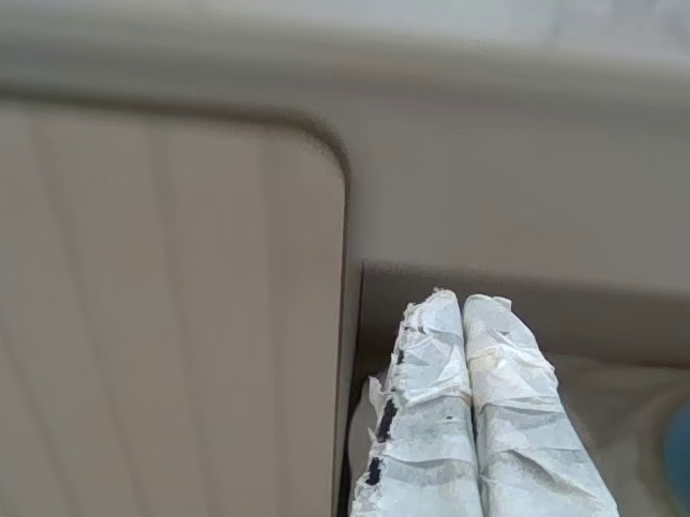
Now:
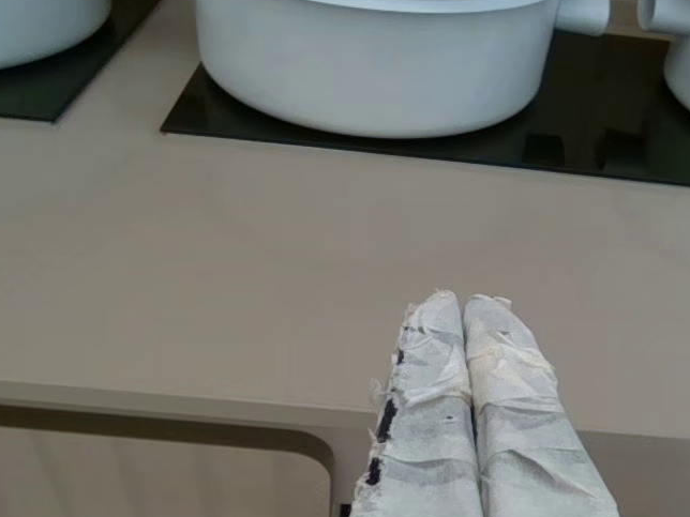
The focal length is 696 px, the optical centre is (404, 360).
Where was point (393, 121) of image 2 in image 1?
out of view
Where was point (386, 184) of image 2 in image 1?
out of view
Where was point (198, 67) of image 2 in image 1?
out of view
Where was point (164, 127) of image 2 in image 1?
out of view
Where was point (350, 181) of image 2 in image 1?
out of view
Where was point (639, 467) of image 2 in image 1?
out of view
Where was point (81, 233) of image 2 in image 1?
out of view
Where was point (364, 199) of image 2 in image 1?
out of view
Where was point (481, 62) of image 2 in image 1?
out of view
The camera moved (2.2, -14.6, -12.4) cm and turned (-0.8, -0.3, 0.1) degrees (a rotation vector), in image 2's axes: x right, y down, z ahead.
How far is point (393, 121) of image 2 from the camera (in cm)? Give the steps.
Same point in image 1: out of view, so can't triangulate
Depth: about 54.4 cm
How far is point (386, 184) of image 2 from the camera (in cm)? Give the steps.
Same point in image 1: out of view, so can't triangulate
Depth: about 51.8 cm
